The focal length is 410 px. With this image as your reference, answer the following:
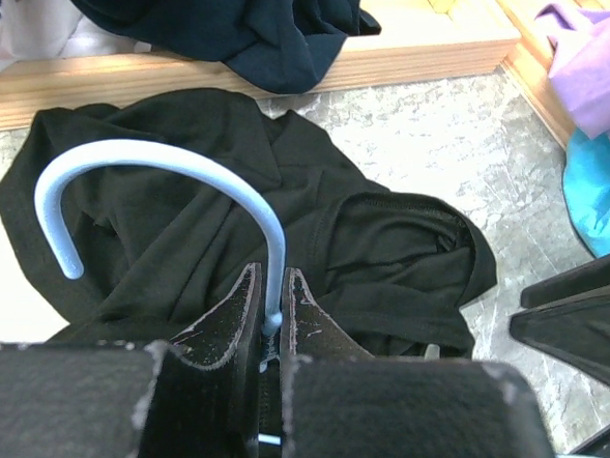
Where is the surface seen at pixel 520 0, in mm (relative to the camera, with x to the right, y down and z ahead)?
(302, -320, 569)

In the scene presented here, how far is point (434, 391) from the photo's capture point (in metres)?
0.032

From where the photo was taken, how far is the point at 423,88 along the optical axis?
1.456ft

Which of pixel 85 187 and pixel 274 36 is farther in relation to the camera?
pixel 274 36

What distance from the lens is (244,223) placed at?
11.33 inches

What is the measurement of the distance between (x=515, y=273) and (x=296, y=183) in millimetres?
220

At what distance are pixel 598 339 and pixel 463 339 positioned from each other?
0.367 ft

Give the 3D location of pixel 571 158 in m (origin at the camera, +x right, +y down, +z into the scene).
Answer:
(0.279, -0.074, 0.428)

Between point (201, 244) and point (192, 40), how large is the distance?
145 mm

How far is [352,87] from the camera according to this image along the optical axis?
16.27 inches

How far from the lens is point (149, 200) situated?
0.898 feet

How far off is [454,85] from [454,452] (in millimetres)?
490

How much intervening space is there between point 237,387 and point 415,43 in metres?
0.408

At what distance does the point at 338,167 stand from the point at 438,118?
17.0cm

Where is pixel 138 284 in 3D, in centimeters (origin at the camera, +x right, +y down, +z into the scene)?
(-10.8, 3.6, 25.9)

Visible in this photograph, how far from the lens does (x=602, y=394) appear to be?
33.7cm

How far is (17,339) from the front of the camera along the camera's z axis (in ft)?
0.818

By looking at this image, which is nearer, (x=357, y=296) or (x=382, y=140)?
(x=357, y=296)

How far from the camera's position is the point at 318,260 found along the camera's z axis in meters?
0.289

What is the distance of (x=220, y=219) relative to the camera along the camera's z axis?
10.98 inches

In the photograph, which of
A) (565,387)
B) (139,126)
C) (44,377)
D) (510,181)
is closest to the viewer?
(44,377)

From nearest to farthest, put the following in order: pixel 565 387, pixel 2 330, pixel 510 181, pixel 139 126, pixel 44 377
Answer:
pixel 44 377
pixel 2 330
pixel 139 126
pixel 565 387
pixel 510 181

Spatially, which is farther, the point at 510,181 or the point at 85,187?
the point at 510,181
